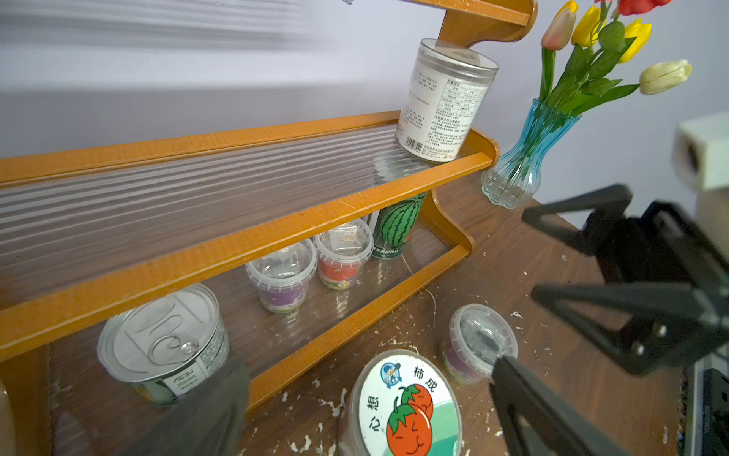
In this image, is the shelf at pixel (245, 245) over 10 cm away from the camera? yes
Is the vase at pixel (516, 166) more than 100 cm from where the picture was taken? no
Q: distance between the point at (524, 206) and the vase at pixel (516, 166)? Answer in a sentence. From the point at (524, 206) to the vase at pixel (516, 166) it is 10.9 cm.
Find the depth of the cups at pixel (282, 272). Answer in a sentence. Relative to the camera, the cups at pixel (282, 272) sit at a depth of 25.3 cm.
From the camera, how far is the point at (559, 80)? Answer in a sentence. The camera is separated from the point at (559, 80) by 43.5 cm.
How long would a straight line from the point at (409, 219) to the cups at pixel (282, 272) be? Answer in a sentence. The actual distance between the point at (409, 219) and the cups at pixel (282, 272) is close to 16.3 cm.
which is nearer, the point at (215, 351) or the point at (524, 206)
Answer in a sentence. Between the point at (215, 351) and the point at (524, 206), the one that comes first in depth is the point at (215, 351).
